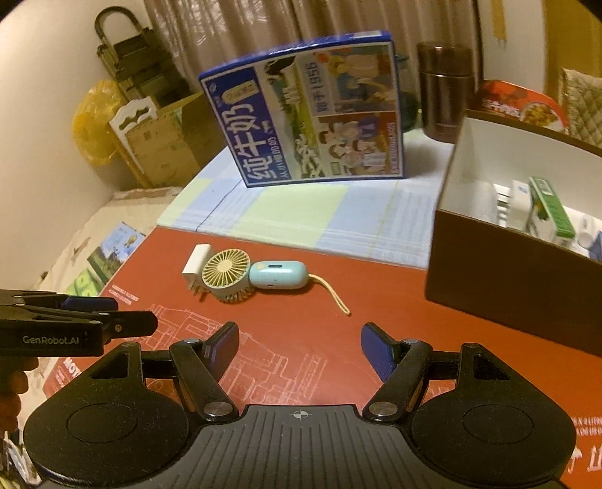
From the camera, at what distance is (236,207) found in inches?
18.29

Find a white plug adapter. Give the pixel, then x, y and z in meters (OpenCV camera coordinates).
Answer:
(196,266), at (-0.128, 0.007, 0.337)

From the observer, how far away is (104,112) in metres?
1.06

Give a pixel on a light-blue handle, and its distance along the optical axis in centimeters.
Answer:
(277, 275), 31.2 centimeters

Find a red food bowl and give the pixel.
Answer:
(519, 104)

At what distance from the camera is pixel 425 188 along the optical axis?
0.38m

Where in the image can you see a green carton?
(549, 211)

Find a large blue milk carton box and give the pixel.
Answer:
[312,113]

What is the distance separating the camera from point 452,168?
9.15 inches

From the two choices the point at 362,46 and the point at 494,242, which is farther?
the point at 362,46

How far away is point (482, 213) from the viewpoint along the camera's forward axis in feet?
1.05

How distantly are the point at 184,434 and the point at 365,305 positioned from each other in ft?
0.85

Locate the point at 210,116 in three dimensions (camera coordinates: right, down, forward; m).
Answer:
(-0.415, -0.675, 1.153)

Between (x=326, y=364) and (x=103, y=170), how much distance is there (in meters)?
1.76

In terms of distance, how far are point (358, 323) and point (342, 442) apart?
23.6 cm

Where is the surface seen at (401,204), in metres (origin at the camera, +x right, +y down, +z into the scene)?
(0.143, -0.078, 0.372)

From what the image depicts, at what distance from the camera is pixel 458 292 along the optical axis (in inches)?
9.27

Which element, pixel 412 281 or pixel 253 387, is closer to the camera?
pixel 253 387

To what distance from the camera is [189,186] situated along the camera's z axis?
569mm

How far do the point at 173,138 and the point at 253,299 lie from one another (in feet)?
3.42

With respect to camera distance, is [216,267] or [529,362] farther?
[216,267]

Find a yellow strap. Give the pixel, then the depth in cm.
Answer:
[334,295], 29.7 cm

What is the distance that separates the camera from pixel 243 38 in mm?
1205
